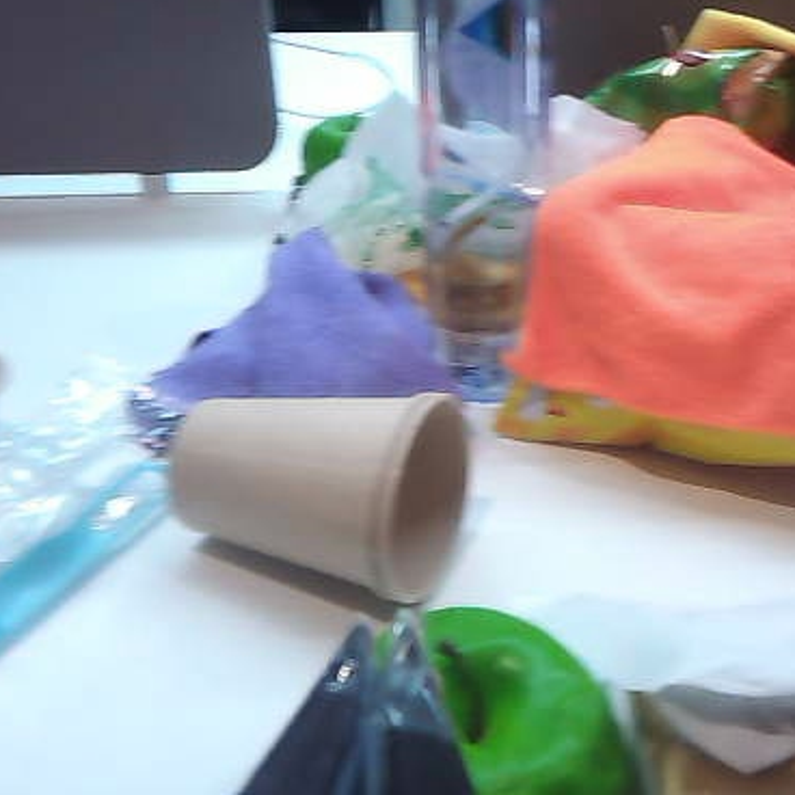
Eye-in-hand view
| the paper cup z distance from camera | 12.5 inches |
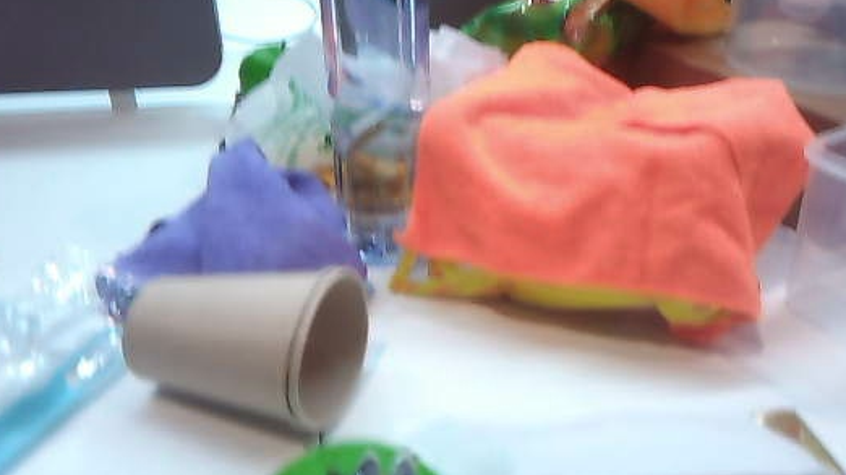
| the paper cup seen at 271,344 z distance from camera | 11.4 inches |
